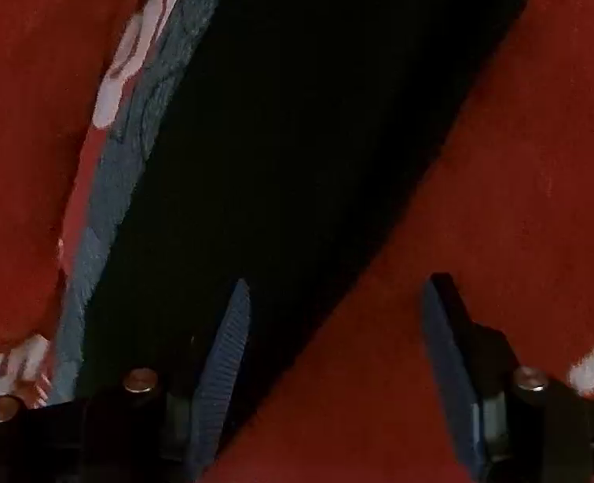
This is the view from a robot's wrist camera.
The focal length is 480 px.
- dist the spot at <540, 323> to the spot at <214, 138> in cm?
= 12.4
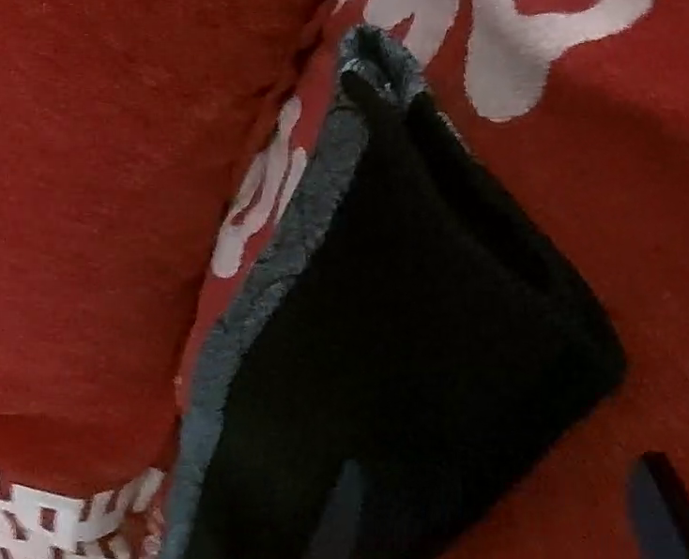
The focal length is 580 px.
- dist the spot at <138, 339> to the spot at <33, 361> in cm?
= 8.9
